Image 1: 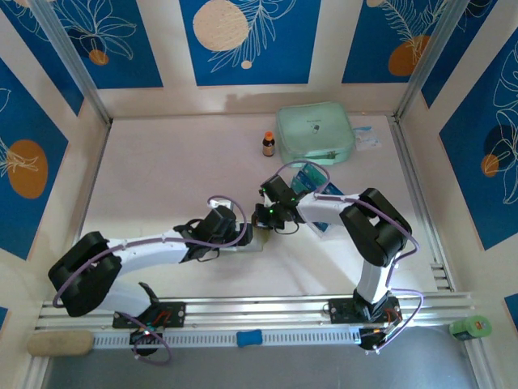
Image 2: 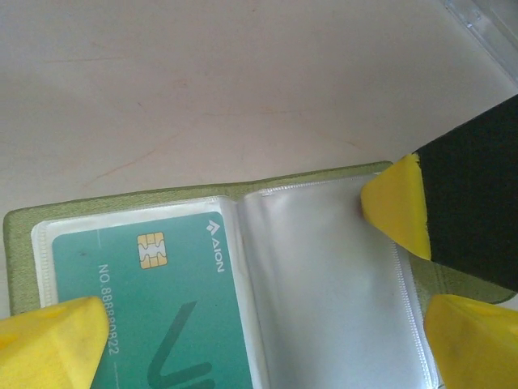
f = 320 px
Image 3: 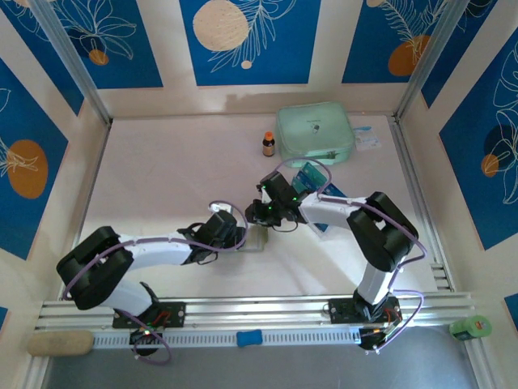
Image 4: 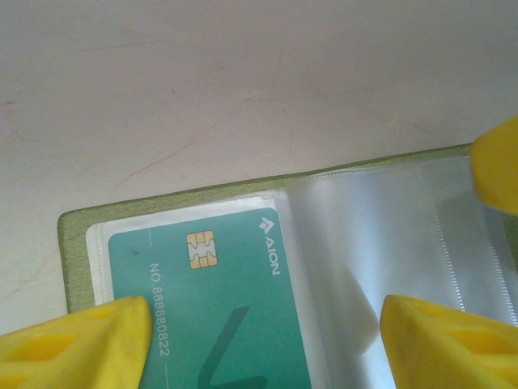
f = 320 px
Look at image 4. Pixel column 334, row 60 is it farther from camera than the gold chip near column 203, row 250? yes
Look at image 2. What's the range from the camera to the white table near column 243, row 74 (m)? 0.142
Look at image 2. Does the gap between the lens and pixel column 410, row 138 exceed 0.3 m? no
